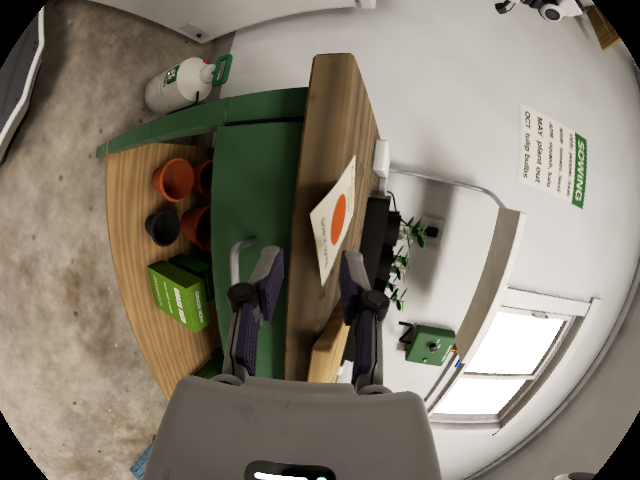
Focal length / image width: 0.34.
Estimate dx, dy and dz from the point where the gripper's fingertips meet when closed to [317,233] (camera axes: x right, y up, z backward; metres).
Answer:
(0.004, 0.027, -0.023)

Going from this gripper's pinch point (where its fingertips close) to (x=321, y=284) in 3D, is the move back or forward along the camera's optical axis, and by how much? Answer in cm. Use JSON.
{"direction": "forward", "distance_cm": 6.9}

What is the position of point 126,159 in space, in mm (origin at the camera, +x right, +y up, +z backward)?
(-619, 258, -470)

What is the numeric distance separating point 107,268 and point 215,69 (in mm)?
851

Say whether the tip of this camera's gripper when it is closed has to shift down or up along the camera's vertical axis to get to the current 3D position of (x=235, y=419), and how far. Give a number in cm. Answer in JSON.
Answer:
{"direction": "down", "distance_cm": 2.0}

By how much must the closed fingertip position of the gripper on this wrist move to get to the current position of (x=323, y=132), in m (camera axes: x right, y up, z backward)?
(0.009, 0.114, -0.036)

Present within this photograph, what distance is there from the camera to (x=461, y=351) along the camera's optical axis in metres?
0.487

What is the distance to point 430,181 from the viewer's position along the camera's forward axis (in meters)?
0.630

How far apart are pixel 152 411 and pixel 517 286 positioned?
1.952m

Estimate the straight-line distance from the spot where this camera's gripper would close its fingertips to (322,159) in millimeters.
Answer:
100

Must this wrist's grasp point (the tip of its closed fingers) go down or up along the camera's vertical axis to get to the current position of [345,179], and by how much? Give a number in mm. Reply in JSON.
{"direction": "up", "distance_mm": 79}

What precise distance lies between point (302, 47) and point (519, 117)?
867 millimetres

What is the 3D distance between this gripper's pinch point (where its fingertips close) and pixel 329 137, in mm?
115

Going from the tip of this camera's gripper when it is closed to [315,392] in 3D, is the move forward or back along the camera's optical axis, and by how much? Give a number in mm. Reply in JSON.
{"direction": "back", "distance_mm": 84}

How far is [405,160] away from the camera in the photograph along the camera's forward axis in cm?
64.2

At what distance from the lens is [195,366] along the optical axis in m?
0.921

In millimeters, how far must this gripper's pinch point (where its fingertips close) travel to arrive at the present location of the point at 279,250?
26

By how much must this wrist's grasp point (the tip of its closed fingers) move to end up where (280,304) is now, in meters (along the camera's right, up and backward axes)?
(-0.042, -0.056, -0.121)

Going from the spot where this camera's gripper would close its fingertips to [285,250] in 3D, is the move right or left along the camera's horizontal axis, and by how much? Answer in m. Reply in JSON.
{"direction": "left", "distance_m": 0.032}

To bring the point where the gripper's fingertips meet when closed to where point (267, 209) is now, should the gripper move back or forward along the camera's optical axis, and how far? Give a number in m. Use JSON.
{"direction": "forward", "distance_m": 0.097}
